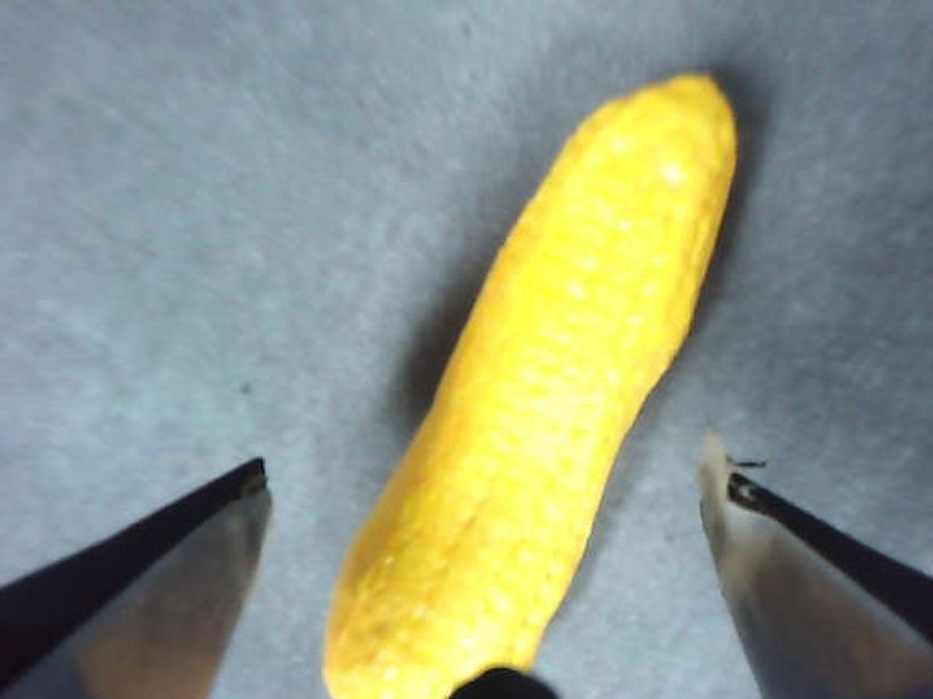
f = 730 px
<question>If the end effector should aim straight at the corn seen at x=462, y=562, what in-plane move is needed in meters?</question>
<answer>0.005 m left, 0.007 m down</answer>
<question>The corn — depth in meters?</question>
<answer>~0.123 m</answer>
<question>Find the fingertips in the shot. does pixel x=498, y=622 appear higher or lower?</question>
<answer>lower</answer>
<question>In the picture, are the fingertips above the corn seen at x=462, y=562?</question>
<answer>yes</answer>
